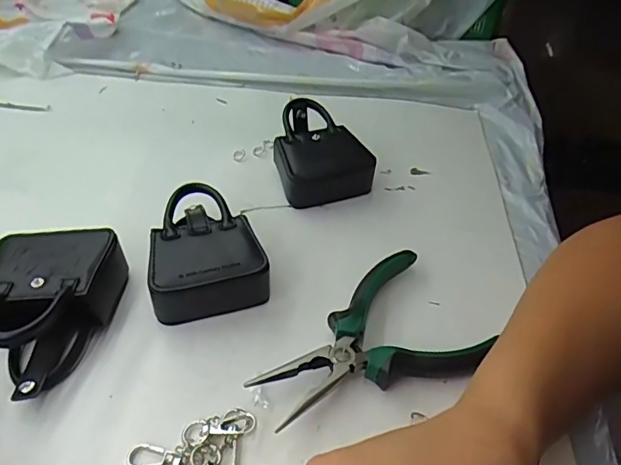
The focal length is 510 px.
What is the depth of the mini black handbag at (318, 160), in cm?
44.4
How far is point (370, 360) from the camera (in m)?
0.299
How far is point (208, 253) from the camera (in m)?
0.335
